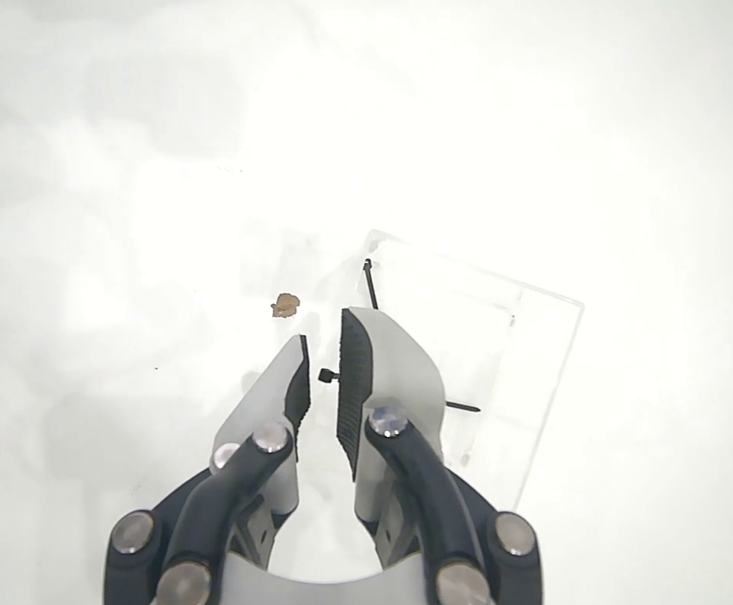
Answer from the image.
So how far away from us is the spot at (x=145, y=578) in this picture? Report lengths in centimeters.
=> 5.8
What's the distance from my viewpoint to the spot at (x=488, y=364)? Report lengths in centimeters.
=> 19.5
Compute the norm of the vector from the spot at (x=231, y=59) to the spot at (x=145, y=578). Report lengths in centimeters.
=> 20.2
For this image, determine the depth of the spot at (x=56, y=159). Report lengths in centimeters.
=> 16.2
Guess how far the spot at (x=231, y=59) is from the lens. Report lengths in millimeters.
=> 174
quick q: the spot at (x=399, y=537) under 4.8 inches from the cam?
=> Yes.
